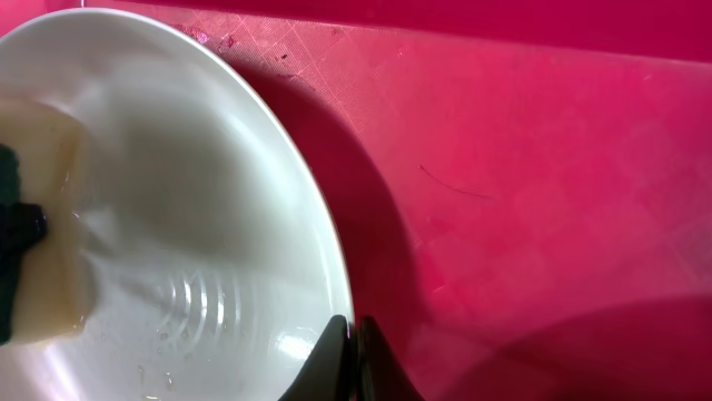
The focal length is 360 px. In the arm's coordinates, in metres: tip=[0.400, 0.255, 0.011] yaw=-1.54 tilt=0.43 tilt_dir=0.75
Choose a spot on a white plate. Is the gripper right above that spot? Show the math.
White plate: at (211, 254)
Where the gripper would land: (369, 305)
Offset right in the image ≈ -0.056 m
Offset up in the image ≈ 0.013 m
Image right, in the arm's axes = (cos(yaw), sin(yaw)) = (cos(-1.54), sin(-1.54)) = (0.031, -1.000)
Image up, in the arm's axes = (-sin(yaw), cos(yaw)) = (1.000, 0.031)
Move = offset right × image right + offset up × image up = -0.056 × (0.031, -1.000) + 0.013 × (1.000, 0.031) = (0.011, 0.056) m
Target = tip + move = (0.400, 0.255) + (0.011, 0.056) = (0.411, 0.311) m
Distance to move = √(0.011² + 0.056²) = 0.057 m
Lined up (within 0.02 m)? 0.057 ≥ 0.02, so no
